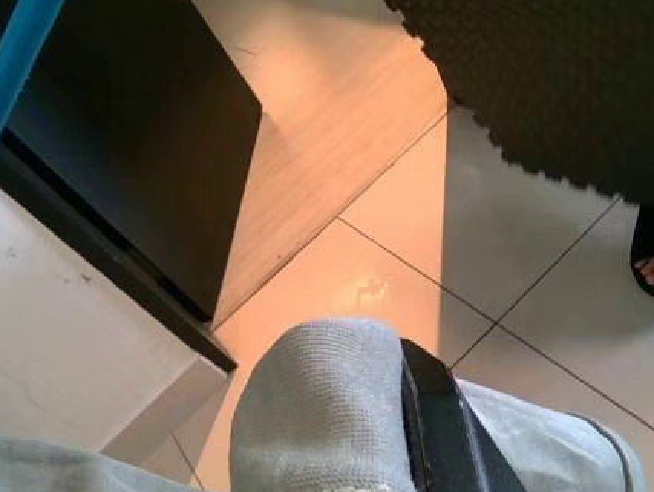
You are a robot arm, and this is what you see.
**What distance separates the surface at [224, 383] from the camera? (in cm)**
117.5

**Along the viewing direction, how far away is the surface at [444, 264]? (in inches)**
43.4

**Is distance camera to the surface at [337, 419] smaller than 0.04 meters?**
No

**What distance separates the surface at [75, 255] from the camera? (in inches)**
38.3

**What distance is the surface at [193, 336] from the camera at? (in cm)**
110.9

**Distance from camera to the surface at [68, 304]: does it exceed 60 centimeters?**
Yes

